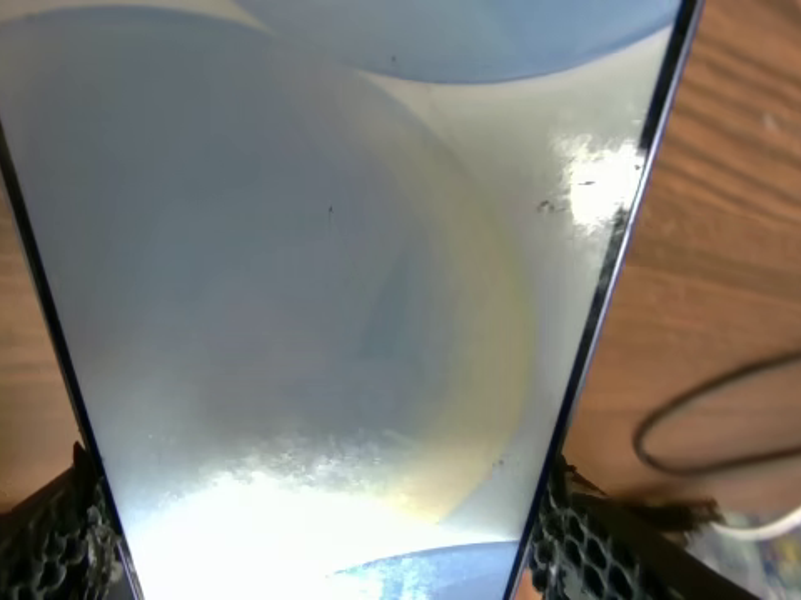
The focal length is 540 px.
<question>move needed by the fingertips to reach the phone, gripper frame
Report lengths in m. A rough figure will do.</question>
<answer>left 0.00 meters, then up 0.06 meters, then back 0.00 meters</answer>
